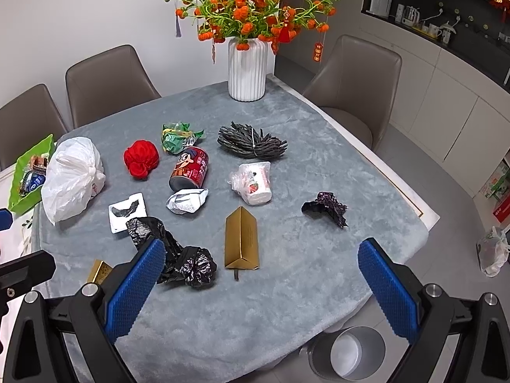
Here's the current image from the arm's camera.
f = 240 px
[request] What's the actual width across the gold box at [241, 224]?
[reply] 2.1 in
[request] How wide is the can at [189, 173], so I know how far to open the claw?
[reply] 2.5 in
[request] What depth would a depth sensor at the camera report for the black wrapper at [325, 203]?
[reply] 17.4 in
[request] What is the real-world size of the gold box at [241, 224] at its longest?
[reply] 4.1 in
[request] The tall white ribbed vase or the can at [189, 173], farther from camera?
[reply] the tall white ribbed vase
